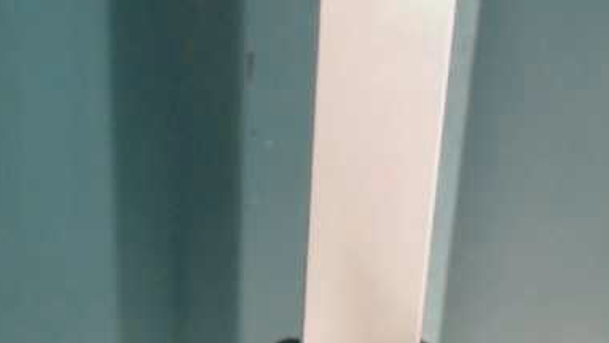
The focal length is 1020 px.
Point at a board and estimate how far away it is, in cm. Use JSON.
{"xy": [380, 176], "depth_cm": 12.3}
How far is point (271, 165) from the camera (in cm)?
23.8
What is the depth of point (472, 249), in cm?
24.9
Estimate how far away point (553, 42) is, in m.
0.230
